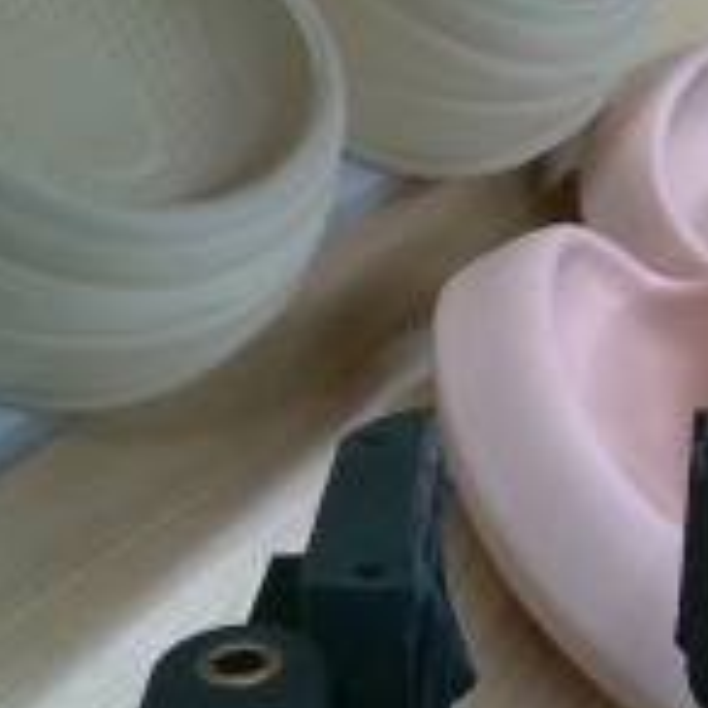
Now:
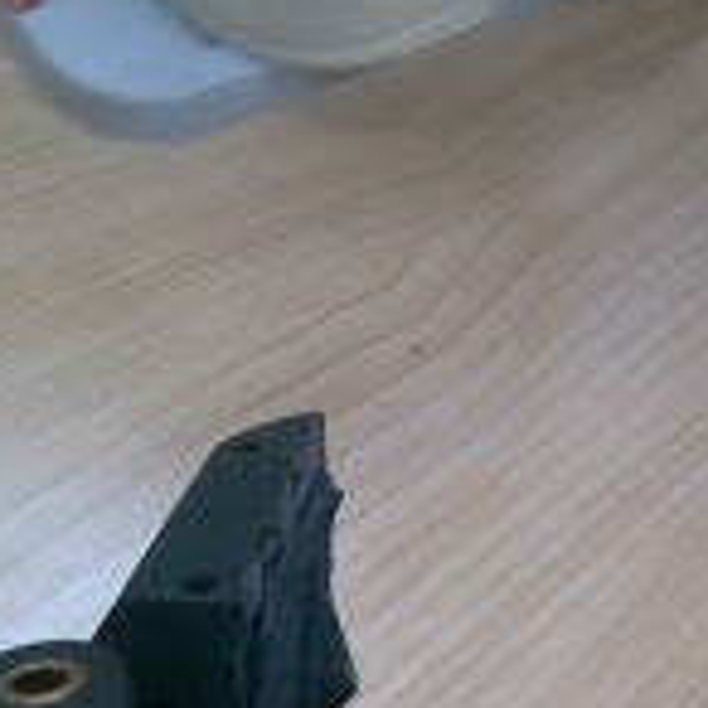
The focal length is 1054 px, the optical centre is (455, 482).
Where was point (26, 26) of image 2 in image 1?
out of view
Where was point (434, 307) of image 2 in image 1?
hidden
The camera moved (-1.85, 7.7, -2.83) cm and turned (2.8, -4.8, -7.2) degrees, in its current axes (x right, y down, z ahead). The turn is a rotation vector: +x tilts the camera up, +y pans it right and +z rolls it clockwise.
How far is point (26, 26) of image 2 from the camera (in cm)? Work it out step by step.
In image 1: out of view, so can't triangulate
Estimated depth ~ 20.9 cm
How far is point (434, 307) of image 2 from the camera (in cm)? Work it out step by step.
In image 1: hidden, so can't triangulate
Estimated depth ~ 22.8 cm
